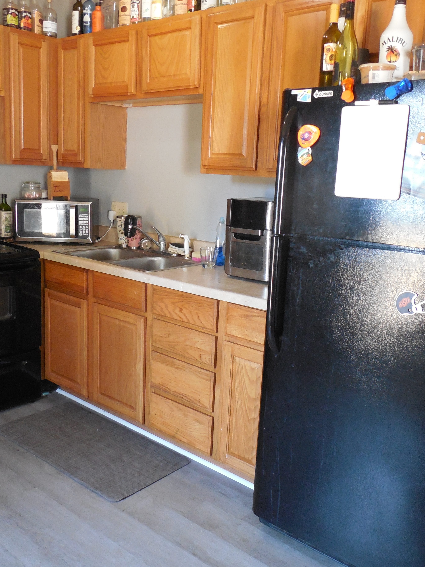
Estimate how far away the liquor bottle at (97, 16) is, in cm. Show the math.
Edge pixels: (99, 0), (99, 31)
Physical size ~ 18.2 cm
Apparent size = 31 - 0 = 31 px
Focal length ~ 550 px
Depth = focal length * physical size / apparent size = 550 * 18.2 / 31 = 322.9 cm
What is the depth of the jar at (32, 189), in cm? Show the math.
Edge pixels: (20, 190), (41, 190)
Physical size ~ 14.1 cm
Apparent size = 41 - 20 = 21 px
Depth = focal length * physical size / apparent size = 550 * 14.1 / 21 = 369.3 cm
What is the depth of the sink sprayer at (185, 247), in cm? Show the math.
Edge pixels: (181, 233), (187, 257)
Physical size ~ 14.3 cm
Apparent size = sqrt((187 - 181)**2 + (257 - 233)**2) = 25 px
Depth = focal length * physical size / apparent size = 550 * 14.3 / 25 = 314.6 cm
